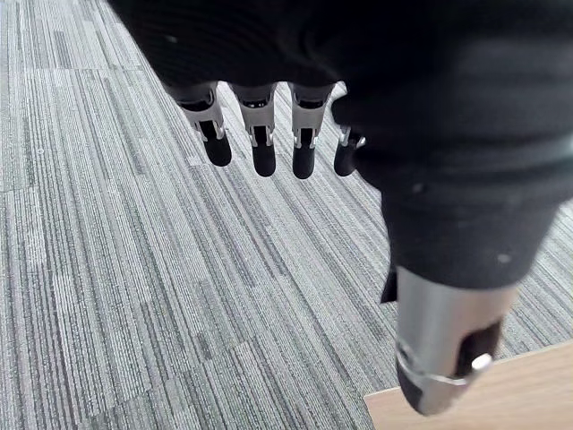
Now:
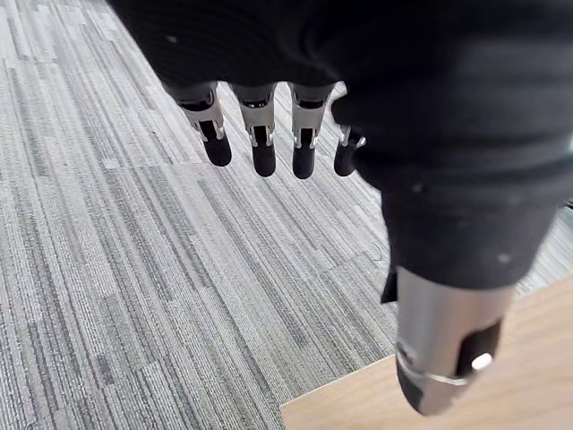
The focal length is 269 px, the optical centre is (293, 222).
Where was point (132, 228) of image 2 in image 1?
[217, 220]
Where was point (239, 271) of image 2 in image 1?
[312, 261]
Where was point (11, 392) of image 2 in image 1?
[130, 362]
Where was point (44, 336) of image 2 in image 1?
[153, 314]
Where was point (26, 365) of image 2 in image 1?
[141, 338]
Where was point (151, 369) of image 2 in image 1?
[242, 349]
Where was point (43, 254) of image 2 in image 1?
[148, 243]
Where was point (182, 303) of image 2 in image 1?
[263, 289]
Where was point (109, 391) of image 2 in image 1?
[208, 365]
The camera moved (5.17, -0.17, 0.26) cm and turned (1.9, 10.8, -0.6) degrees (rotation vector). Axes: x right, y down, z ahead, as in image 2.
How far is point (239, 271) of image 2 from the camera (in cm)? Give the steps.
Same point in image 1: (312, 261)
Lens distortion: small
Corrected for the turn = (312, 261) rotated by (-1.9, -10.8, 0.6) degrees = (261, 270)
Disparity in x = 261 − 239 = 22 px
Pixels from centre = 261 − 293 = -32 px
Depth = (focal length × move right − pixels from centre × move ahead) / disparity = (269 × 5.17 − (-32) × 0.26) / 22 = (1390.73 − (-8.32)) / 22 = 1399.05 / 22 = 63.6 cm
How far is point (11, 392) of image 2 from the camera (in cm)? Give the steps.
Same point in image 1: (130, 362)
Lens distortion: too large to triangulate
Depth by eye ≈ 35.1 cm
